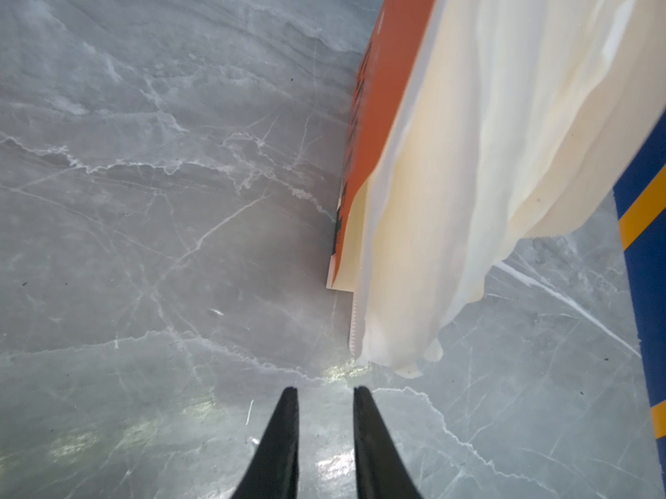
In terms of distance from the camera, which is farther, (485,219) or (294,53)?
(294,53)

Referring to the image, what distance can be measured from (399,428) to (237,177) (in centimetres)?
16.1

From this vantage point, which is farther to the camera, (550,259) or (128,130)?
(550,259)

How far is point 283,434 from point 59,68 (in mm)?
182

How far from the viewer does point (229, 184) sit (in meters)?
0.147

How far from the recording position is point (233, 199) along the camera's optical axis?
147 millimetres

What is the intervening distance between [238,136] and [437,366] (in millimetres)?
170

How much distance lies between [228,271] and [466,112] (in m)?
0.125

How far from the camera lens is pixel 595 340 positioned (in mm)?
201

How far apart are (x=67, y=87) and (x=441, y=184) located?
0.176 metres

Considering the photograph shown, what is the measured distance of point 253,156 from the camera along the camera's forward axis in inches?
5.92

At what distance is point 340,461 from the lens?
15.6 centimetres

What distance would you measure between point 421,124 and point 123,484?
18.7 cm

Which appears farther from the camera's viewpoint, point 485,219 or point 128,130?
point 128,130

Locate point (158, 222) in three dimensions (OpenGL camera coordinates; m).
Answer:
(-0.087, 0.013, -0.139)

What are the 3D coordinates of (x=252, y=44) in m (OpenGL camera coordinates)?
(-0.045, 0.107, -0.152)

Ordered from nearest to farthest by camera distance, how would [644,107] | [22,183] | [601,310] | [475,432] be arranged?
[644,107] < [22,183] < [475,432] < [601,310]

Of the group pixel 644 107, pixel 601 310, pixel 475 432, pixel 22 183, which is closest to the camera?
pixel 644 107

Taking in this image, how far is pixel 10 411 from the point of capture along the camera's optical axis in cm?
12.3

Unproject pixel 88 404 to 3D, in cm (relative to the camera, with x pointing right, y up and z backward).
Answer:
(-11.3, -6.7, -13.0)

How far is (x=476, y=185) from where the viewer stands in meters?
0.067

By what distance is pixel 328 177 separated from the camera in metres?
0.160

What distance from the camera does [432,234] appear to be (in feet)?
0.240
